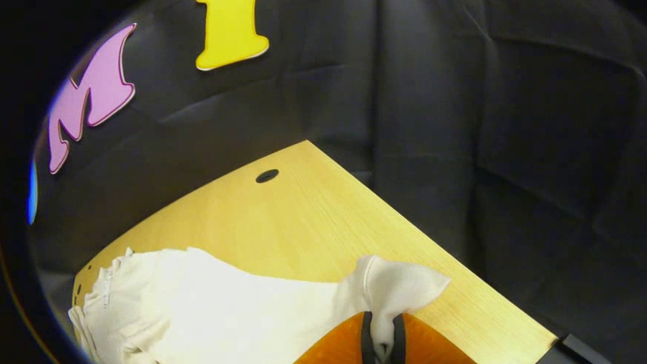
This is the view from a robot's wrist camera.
At what distance from the camera does the spot at (489, 341) appear, in cm? Tell me briefly. Answer: The depth is 11.3 centimetres.
Along the viewing direction, how far away is the spot at (248, 137), in cm? Tell me briefly. Answer: I'd say 59.1 centimetres.
Check which of the spot at (400, 110) and the spot at (532, 87) is farther from the camera. Tell me briefly. Answer: Farther: the spot at (400, 110)
Please report the distance between the lens and the spot at (276, 351). (in cm) Tell me briefly. Answer: The spot at (276, 351) sits about 14.4 centimetres away.
